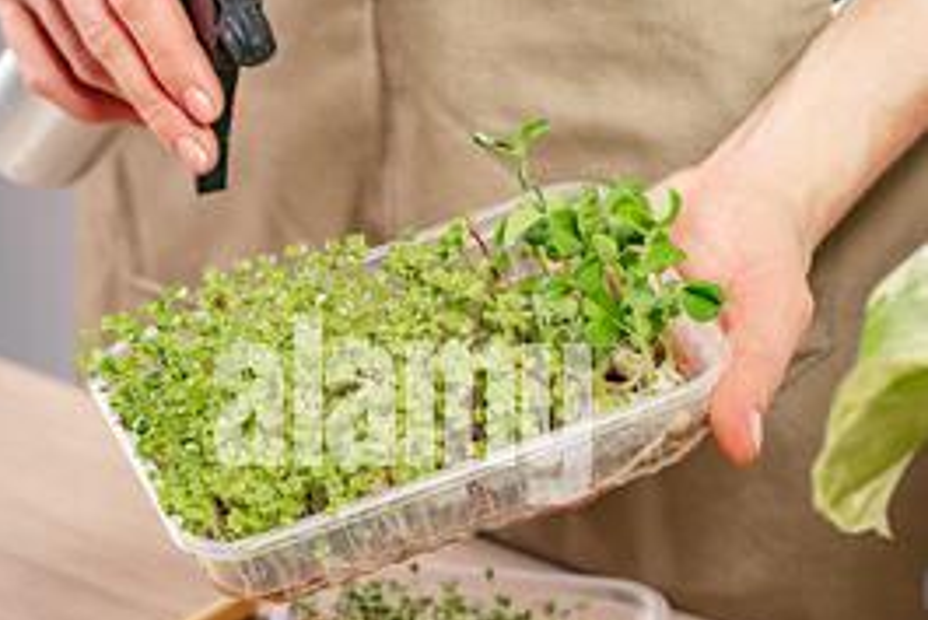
What's the straight distance from the clear plastic container seen at (464, 481) over to pixel (901, 197)? Answer in a sentence.
Answer: The vector from the clear plastic container seen at (464, 481) to pixel (901, 197) has a length of 31.5 cm.
What's the z-distance of the clear plastic container seen at (464, 481) from the camera? Answer in a sentence.
Answer: The z-distance from the camera to the clear plastic container seen at (464, 481) is 114.4 cm.
How far apart are pixel (814, 607) and pixel (464, 411) in real space, point to point? Answer in a sentence.
Answer: The vector from pixel (814, 607) to pixel (464, 411) has a length of 34.7 cm.
Which is further off, pixel (558, 478) or pixel (901, 197)? Answer in a sentence.
Answer: Measured from the camera, the farther of pixel (558, 478) and pixel (901, 197) is pixel (901, 197).
Is the distance from the camera to pixel (814, 607) greater than the distance to pixel (464, 411)? Return a boolean.
Answer: true
